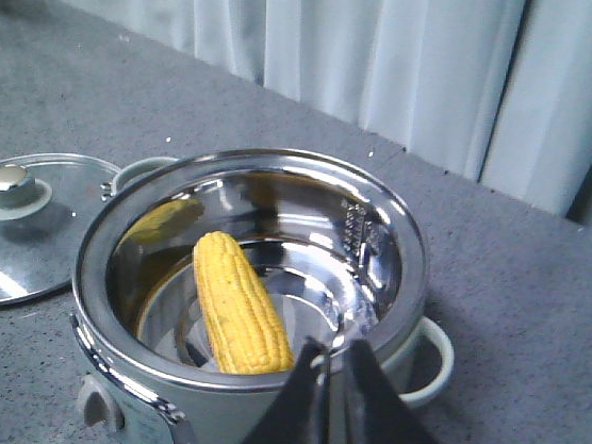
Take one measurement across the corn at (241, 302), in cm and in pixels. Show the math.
Real size ≈ 4.7 cm
Edges: (203, 316), (268, 294)
Size in the image = √((268 - 203)² + (316 - 294)²) = 69 px
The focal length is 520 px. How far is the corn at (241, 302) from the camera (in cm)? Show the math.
Distance = focal length × real size / size in the image = 520 × 4.7 / 69 = 35.4 cm
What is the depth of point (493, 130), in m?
0.639
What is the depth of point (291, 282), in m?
0.462
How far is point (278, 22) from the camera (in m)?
0.746
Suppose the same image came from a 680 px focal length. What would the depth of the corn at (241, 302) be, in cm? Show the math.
Distance = focal length × real size / size in the image = 680 × 4.7 / 69 = 46.3 cm
